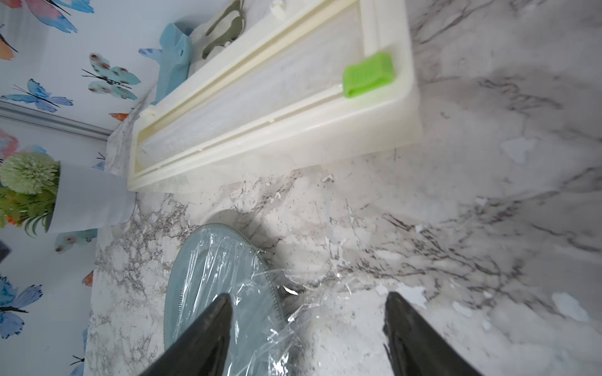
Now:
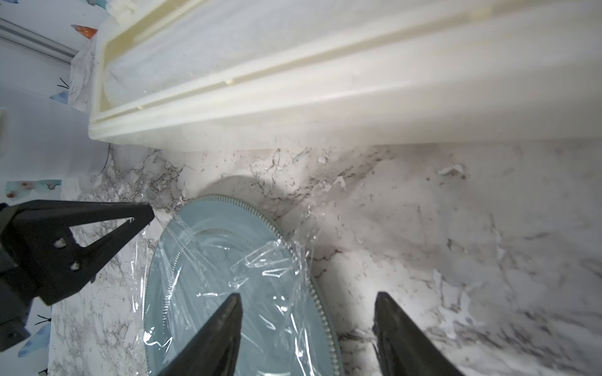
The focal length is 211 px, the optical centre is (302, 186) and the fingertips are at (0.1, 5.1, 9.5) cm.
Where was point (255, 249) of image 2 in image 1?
[232, 254]
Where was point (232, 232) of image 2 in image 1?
[219, 246]
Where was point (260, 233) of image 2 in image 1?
[234, 242]
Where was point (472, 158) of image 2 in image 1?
[335, 170]
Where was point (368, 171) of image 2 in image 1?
[291, 186]
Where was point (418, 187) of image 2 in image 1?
[314, 191]
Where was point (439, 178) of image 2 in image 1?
[322, 183]
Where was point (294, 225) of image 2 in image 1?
[255, 228]
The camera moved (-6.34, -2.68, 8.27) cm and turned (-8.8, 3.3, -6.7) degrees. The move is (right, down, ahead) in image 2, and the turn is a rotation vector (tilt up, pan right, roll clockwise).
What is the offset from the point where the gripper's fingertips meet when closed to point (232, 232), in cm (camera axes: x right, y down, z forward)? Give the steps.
Match in image 1: (219, 246)
Lens distortion: small
With the camera's turn undone = (219, 246) rotated by (8.8, -3.3, 6.7) degrees = (203, 203)
Shift in x = 203 - 232 = -29 px
Pixels from centre = 203 - 302 = -99 px
Depth = (focal length · move right - pixels from centre · move ahead) / shift = (211 · (-6.34) - (-99) · 8.27) / (-29) = (-1337.74 - (-818.73)) / (-29) = -519.01 / (-29) = 17.9 cm
Right of the camera ≈ -5.9 cm
Down from the camera ≈ 3.6 cm
Offset = (right, down, depth) - fingertips = (-5.9, 3.6, 17.9) - (0.1, 5.1, 9.5) = (-6.0, -1.5, 8.4) cm
Between the fingers? no
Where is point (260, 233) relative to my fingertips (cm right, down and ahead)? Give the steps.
Match in image 1: (234, 242)
Lens distortion: small
With the camera's turn undone = (234, 242) rotated by (8.8, -3.3, 6.7) degrees = (218, 200)
Shift in x = 218 - 260 = -42 px
Pixels from centre = 218 - 302 = -84 px
Depth = (focal length · move right - pixels from centre · move ahead) / shift = (211 · (-6.34) - (-84) · 8.27) / (-42) = (-1337.74 - (-694.68)) / (-42) = -643.06 / (-42) = 15.3 cm
Right of the camera ≈ -3.0 cm
Down from the camera ≈ 3.2 cm
Offset = (right, down, depth) - fingertips = (-3.0, 3.2, 15.3) - (0.1, 5.1, 9.5) = (-3.1, -1.9, 5.8) cm
Between the fingers? no
